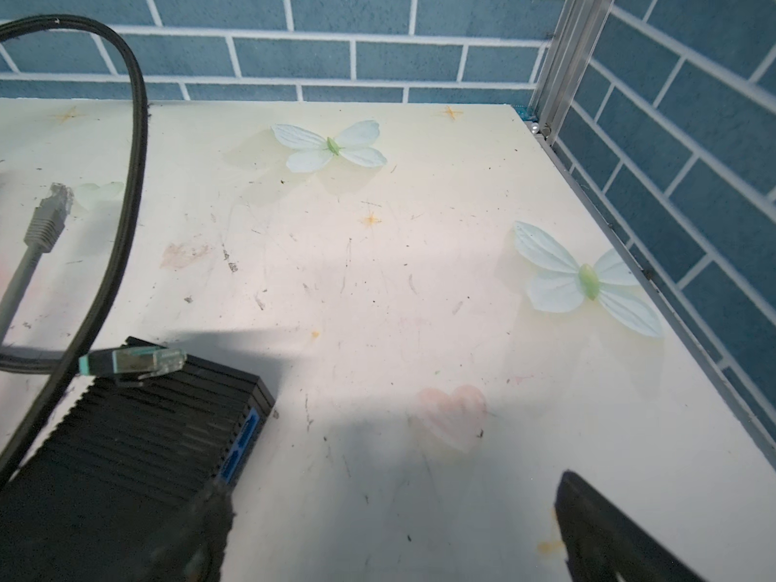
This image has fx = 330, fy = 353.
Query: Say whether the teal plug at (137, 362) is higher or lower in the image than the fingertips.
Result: higher
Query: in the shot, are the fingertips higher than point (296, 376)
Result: no
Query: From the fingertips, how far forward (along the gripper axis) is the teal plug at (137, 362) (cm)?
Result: 3.9 centimeters
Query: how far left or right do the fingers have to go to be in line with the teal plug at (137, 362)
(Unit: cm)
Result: 9.2 centimeters to the left
